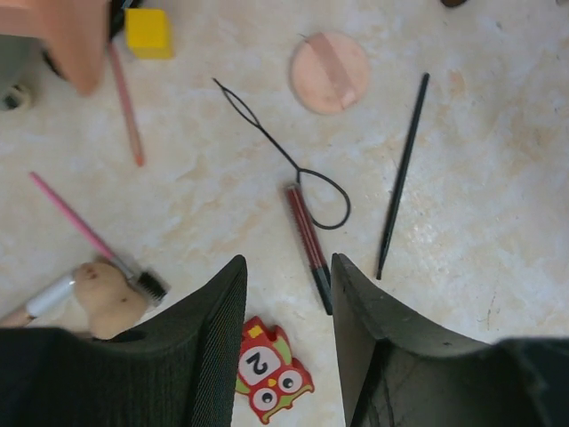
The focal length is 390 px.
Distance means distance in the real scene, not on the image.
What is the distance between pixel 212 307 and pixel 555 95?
0.341m

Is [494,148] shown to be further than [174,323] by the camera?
Yes

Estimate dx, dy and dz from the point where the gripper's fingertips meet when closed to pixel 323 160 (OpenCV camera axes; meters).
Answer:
(0.028, -0.060, 0.148)

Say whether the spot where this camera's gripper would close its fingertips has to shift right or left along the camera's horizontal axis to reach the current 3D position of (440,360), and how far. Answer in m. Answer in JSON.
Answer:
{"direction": "right", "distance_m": 0.016}

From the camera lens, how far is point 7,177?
11.08 inches

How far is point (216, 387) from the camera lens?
0.283 ft

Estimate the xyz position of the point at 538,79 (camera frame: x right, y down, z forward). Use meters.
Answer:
(0.205, -0.108, 0.305)

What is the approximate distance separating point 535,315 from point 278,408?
0.740ft

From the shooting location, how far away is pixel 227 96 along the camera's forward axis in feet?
0.946

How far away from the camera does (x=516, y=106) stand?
305mm

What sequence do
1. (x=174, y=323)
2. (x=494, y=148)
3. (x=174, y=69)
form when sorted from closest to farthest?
(x=174, y=323) → (x=174, y=69) → (x=494, y=148)

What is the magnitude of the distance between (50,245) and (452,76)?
0.335 meters

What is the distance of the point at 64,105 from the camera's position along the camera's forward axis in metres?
0.281

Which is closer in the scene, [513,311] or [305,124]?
[305,124]

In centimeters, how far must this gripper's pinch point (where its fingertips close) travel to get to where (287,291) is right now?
15.8

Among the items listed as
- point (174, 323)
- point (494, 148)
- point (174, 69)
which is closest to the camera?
point (174, 323)

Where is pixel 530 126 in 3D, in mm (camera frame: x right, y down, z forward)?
(199, -70, 307)

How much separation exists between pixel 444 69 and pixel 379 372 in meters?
0.292

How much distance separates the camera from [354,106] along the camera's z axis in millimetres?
296

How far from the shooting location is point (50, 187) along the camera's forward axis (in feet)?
0.931

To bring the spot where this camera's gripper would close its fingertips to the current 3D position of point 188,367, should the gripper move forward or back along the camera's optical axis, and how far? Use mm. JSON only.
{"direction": "back", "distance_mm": 86}

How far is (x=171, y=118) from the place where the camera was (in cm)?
28.7

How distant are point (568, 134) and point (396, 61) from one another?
0.513ft

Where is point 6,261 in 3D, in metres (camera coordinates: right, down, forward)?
(-0.207, 0.036, 0.285)

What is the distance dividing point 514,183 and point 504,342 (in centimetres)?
32.3

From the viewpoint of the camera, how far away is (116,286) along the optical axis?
0.878 ft
